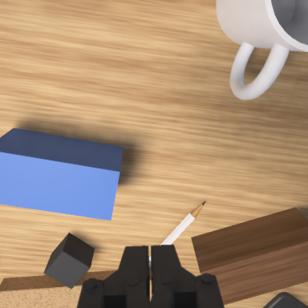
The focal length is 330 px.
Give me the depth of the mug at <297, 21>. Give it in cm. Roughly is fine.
25cm

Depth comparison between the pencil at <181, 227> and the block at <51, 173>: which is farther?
the pencil

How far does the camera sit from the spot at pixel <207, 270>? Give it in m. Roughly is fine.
0.28m

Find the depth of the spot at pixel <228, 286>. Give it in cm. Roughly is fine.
29cm

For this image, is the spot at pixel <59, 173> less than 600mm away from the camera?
yes

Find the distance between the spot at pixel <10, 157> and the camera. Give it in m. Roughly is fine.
0.23m

